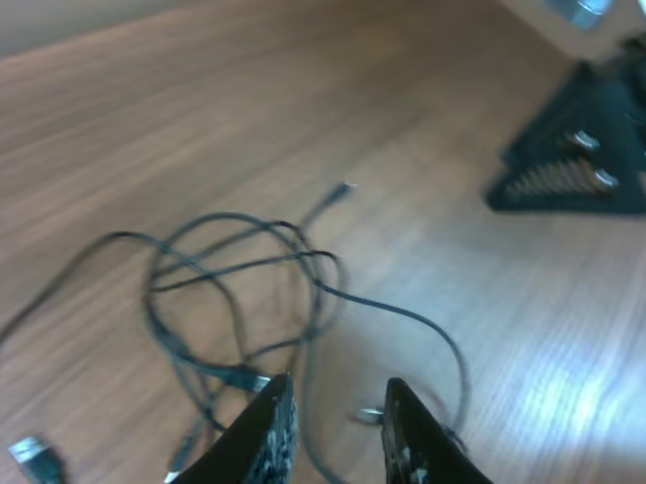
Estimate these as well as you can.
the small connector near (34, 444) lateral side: left
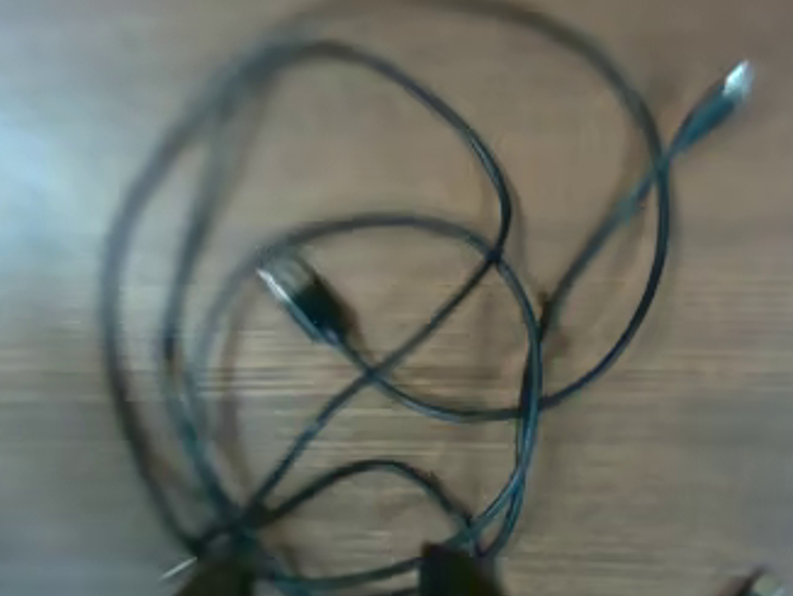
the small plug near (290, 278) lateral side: left
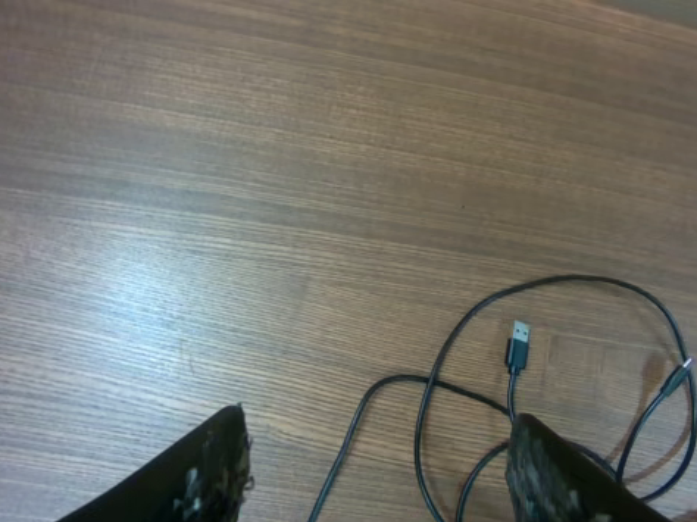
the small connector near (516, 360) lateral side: right
